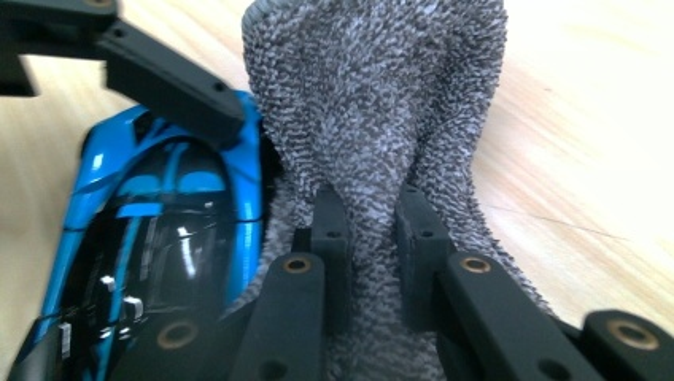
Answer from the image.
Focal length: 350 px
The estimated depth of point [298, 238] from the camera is 3.1 inches.
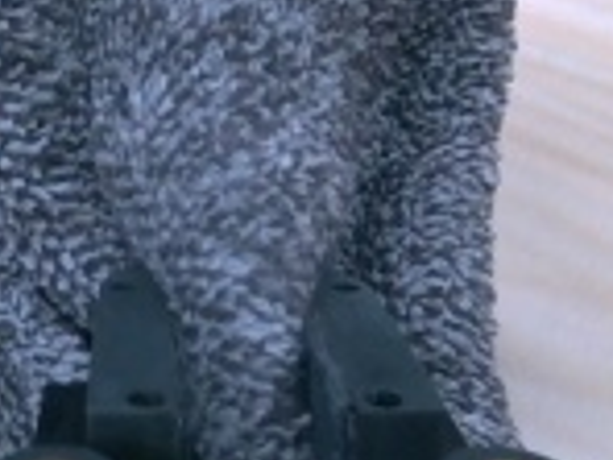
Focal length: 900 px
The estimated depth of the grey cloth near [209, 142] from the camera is 3.9 inches.
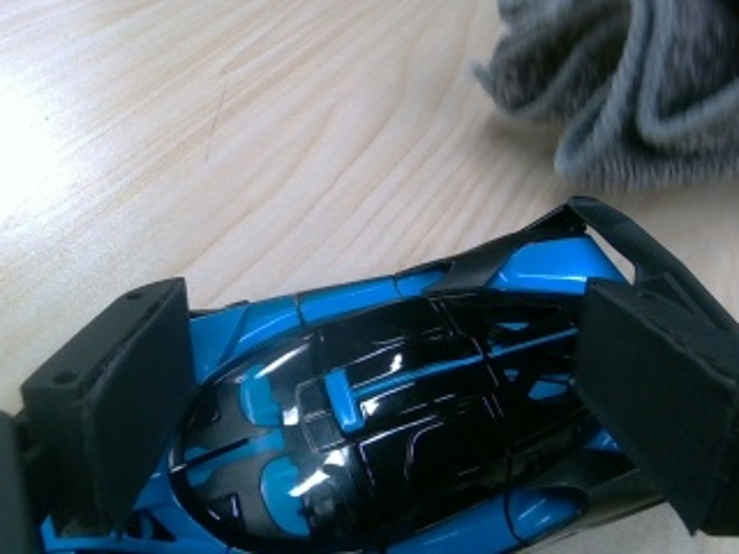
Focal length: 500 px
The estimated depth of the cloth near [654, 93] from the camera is 5.6 inches.
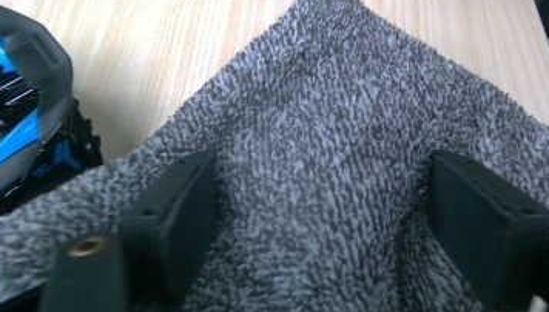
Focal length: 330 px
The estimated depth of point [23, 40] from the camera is 4.1 inches.
